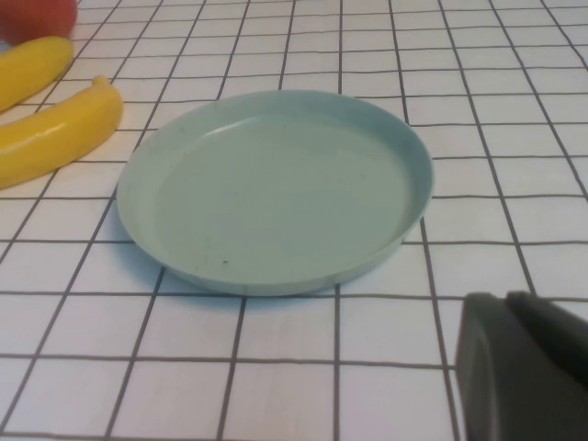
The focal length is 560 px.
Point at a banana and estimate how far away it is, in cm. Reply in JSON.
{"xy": [43, 141], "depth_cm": 38.7}
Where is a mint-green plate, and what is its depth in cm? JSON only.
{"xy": [266, 193], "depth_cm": 36.8}
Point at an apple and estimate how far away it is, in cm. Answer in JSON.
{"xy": [28, 20], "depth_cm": 50.7}
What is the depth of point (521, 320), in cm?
10.2
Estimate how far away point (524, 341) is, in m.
0.10
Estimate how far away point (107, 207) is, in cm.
37.5
